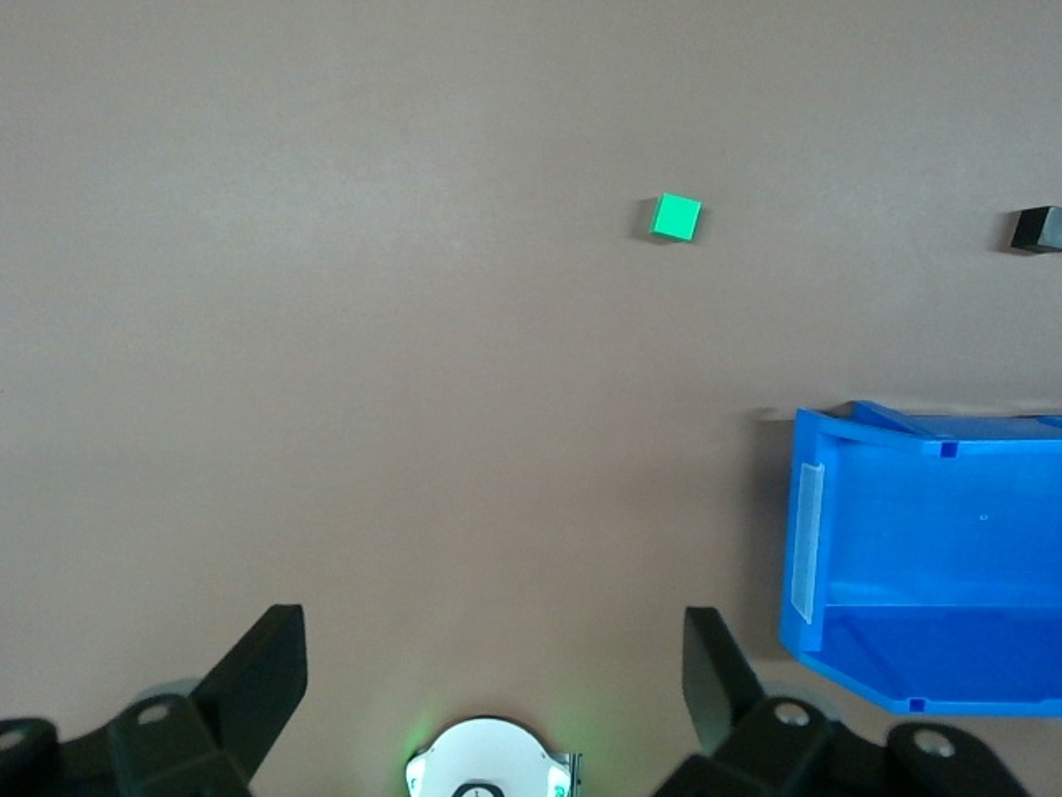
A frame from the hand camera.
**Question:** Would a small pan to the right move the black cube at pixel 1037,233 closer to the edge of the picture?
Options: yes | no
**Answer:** no

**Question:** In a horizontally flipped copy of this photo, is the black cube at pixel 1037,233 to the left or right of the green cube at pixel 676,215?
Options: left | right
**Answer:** left

